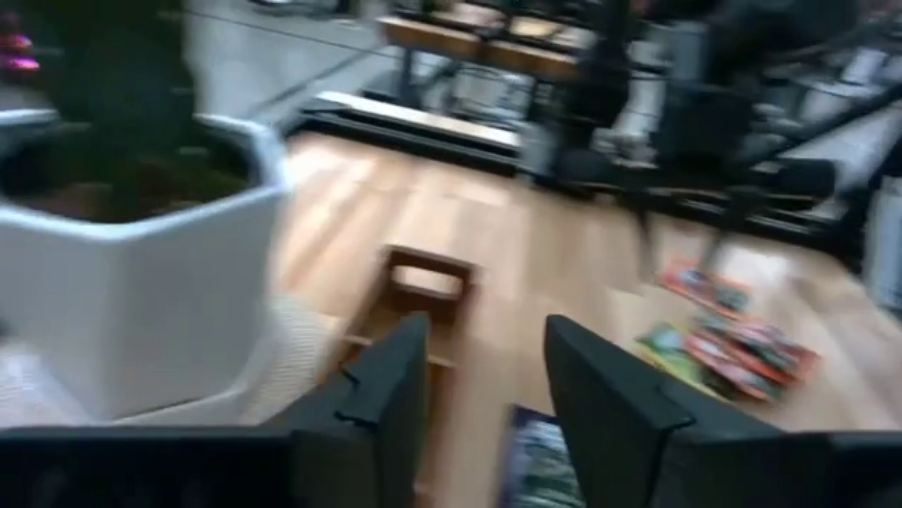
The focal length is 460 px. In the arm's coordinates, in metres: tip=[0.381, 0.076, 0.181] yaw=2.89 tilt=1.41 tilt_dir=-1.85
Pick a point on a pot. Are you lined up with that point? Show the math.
Pot: at (134, 275)
Going straight down, the gripper lands: below the image
Gap right in the image ≈ -0.127 m
Gap up in the image ≈ 0.060 m
Image right, in the arm's axes = (cos(yaw), sin(yaw)) = (cos(2.89), sin(2.89)) = (-0.969, 0.249)
Image up, in the arm's axes = (-sin(yaw), cos(yaw)) = (-0.249, -0.969)
Move = gap right × image right + gap up × image up = -0.127 × (-0.969, 0.249) + 0.060 × (-0.249, -0.969) = (0.108, -0.090) m
New position = tip + move = (0.381, 0.076) + (0.108, -0.090) = (0.489, -0.014) m
Length of the move = √(0.108² + (-0.090)²) = 0.141 m
Lined up (within 0.02 m)? 0.141 ≥ 0.02, so no
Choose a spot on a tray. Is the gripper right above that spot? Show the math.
Tray: at (412, 302)
Going straight down, the gripper lands: below the image
Gap right in the image ≈ -0.022 m
Gap up in the image ≈ 0.197 m
Image right, in the arm's axes = (cos(yaw), sin(yaw)) = (cos(2.89), sin(2.89)) = (-0.969, 0.249)
Image up, in the arm's axes = (-sin(yaw), cos(yaw)) = (-0.249, -0.969)
Move = gap right × image right + gap up × image up = -0.022 × (-0.969, 0.249) + 0.197 × (-0.249, -0.969) = (-0.028, -0.196) m
New position = tip + move = (0.381, 0.076) + (-0.028, -0.196) = (0.353, -0.120) m
Length of the move = √((-0.028)² + (-0.196)²) = 0.198 m
Lined up (within 0.02 m)? 0.198 ≥ 0.02, so no
